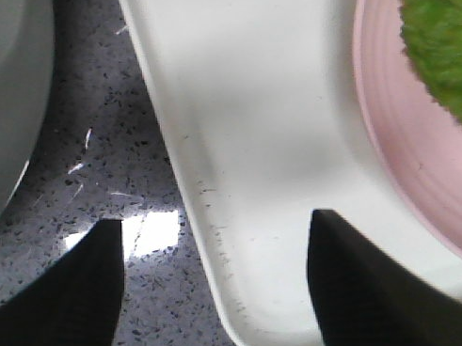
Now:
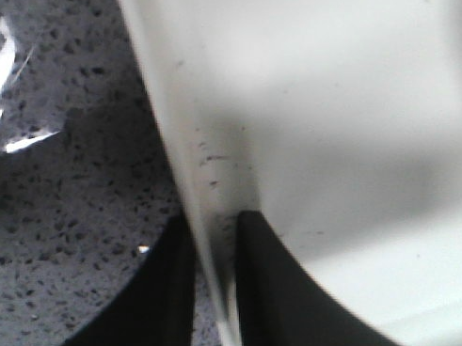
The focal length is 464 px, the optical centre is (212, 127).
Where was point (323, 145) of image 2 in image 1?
[270, 181]
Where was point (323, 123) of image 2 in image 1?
[269, 168]
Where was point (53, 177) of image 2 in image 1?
[119, 204]
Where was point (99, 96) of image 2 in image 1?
[145, 157]
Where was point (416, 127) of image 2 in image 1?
[325, 169]
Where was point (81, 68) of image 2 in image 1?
[136, 141]
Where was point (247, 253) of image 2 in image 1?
on the gripper
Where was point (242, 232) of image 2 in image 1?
on the gripper
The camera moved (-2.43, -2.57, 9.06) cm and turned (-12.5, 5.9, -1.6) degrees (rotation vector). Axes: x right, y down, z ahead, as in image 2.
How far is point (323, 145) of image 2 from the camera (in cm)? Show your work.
In image 1: (270, 181)
Lens distortion: small
Corrected for the turn = (270, 181) rotated by (12.5, -5.9, 1.6) degrees = (222, 80)
Disparity in x = 222 - 323 = -101 px
Pixels from centre = 222 - 212 = 10 px
Depth = (focal length · move right - pixels from centre · move ahead) / disparity = (464 · (-2.43) - 10 · 9.06) / (-101) = (-1127.52 - 90.6) / (-101) = -1218.12 / (-101) = 12.1 cm
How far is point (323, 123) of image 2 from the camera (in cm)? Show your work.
In image 1: (269, 168)
Lens distortion: small
Corrected for the turn = (269, 168) rotated by (12.5, -5.9, 1.6) degrees = (221, 67)
Disparity in x = 221 - 323 = -102 px
Pixels from centre = 221 - 212 = 9 px
Depth = (focal length · move right - pixels from centre · move ahead) / disparity = (464 · (-2.43) - 9 · 9.06) / (-102) = (-1127.52 - 81.54) / (-102) = -1209.06 / (-102) = 11.9 cm
